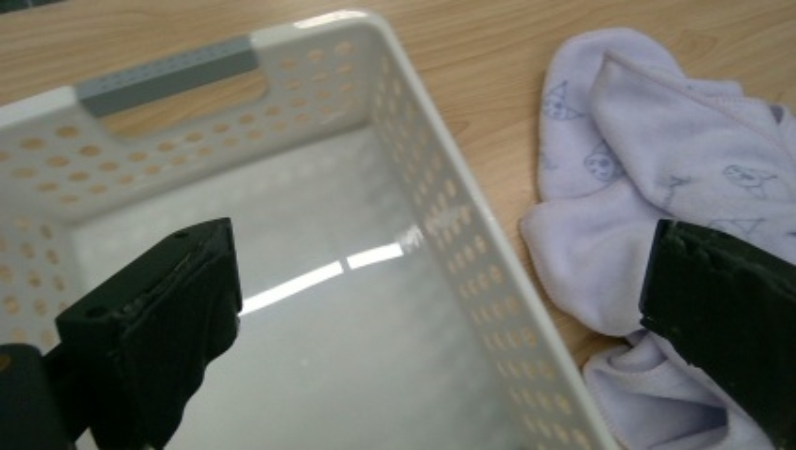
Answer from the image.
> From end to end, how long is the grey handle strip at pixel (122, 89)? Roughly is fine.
8 cm
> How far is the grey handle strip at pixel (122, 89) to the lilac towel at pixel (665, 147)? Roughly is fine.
29 cm
